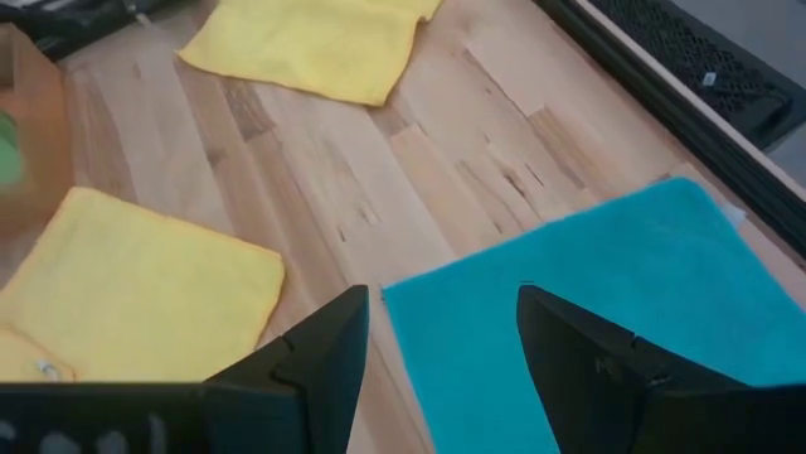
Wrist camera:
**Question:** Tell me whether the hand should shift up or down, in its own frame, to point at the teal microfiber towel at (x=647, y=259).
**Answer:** Down.

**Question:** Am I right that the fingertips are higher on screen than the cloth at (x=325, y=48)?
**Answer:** No.

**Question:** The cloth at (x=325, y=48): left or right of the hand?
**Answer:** Left.

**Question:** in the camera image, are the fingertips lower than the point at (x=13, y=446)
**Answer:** No.

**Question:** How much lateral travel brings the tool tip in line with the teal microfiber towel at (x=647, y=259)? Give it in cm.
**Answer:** Right 18.6 centimetres.

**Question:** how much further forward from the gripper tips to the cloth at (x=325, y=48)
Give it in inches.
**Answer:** 16.6 inches.

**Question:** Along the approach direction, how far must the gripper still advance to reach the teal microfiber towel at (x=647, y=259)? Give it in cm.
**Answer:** 20.5 centimetres.

